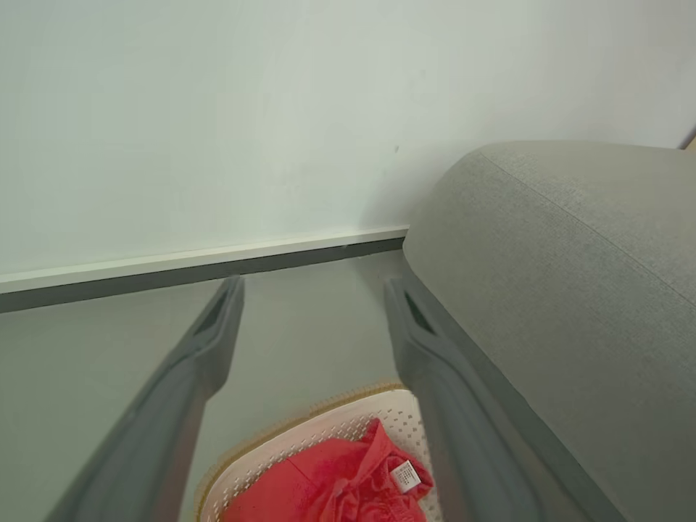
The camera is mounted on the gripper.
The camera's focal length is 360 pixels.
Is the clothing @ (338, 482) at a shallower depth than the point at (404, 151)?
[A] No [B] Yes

B

